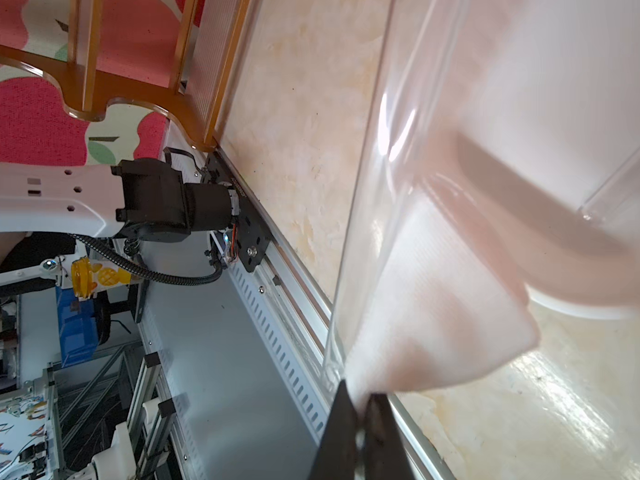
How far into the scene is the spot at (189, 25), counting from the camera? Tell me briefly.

The scene depth at the spot at (189, 25) is 21.1 inches.

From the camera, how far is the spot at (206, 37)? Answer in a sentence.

The spot at (206, 37) has a depth from the camera of 20.1 inches.

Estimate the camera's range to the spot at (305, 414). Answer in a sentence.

Judging by eye, the spot at (305, 414) is 15.1 inches from the camera.

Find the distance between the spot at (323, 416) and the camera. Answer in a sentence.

From the lens, the spot at (323, 416) is about 14.2 inches away.

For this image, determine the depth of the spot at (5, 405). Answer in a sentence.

The image puts the spot at (5, 405) at a depth of 105.0 inches.

